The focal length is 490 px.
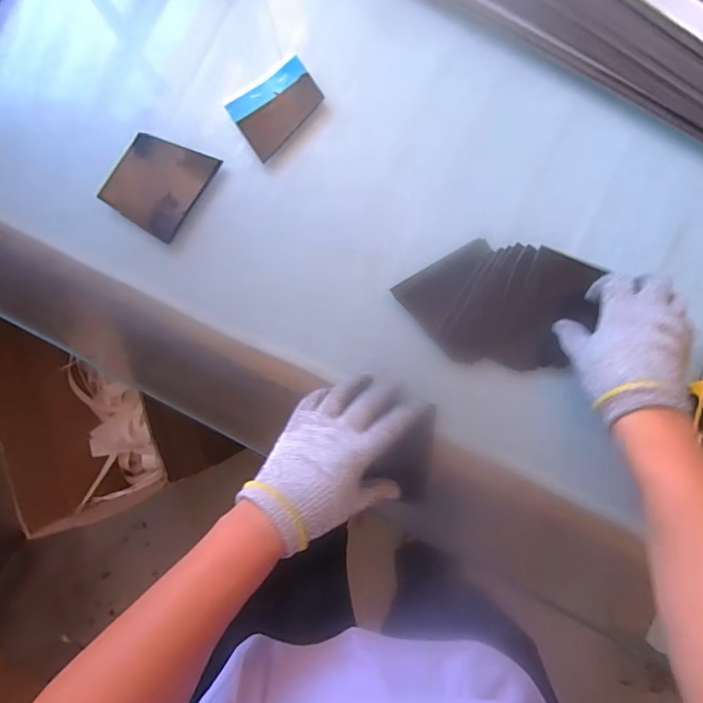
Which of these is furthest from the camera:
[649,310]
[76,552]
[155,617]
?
[76,552]

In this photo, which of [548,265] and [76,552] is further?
[76,552]

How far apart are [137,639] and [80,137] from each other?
1.613ft

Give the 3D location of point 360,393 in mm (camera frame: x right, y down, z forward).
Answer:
(8, 38, 452)

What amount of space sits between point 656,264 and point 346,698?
45.7cm

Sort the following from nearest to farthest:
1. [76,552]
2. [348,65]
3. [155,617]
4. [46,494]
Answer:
[155,617] → [348,65] → [46,494] → [76,552]

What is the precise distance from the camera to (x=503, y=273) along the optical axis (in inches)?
18.57

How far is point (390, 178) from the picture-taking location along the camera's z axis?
0.511 metres

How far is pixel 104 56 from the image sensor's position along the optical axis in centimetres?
54.0

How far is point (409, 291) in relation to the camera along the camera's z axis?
0.481 metres

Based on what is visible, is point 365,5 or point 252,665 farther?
point 365,5

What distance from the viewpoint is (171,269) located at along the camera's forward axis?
51.2cm

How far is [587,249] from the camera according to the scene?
1.588ft

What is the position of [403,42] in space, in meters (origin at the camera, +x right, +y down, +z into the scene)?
(0.055, -0.326, 0.517)

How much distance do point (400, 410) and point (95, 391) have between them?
847 mm

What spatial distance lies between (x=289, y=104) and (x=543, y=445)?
43.0cm

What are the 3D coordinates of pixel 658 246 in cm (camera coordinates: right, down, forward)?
(29.7, -10.2, 47.5)

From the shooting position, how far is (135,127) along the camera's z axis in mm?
530

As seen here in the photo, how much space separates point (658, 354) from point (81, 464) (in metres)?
0.998

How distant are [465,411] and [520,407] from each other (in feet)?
0.175

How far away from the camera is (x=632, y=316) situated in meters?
0.389

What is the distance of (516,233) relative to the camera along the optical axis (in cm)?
49.5

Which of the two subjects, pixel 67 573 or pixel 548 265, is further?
pixel 67 573
